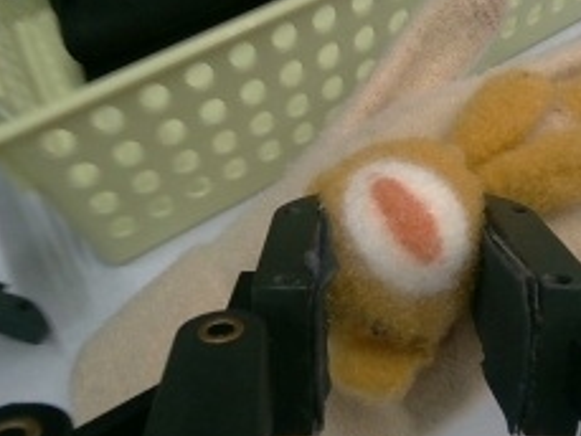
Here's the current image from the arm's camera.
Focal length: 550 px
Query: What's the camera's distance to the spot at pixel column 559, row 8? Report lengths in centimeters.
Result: 23.9 centimeters
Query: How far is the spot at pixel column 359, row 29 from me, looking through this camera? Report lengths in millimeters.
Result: 187 millimeters
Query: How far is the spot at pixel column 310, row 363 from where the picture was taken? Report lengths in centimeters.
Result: 7.3 centimeters
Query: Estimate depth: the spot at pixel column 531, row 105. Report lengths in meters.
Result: 0.092 meters
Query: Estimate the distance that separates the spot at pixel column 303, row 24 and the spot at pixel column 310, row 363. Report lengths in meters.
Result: 0.129 meters
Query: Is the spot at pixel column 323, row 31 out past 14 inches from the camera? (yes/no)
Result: No
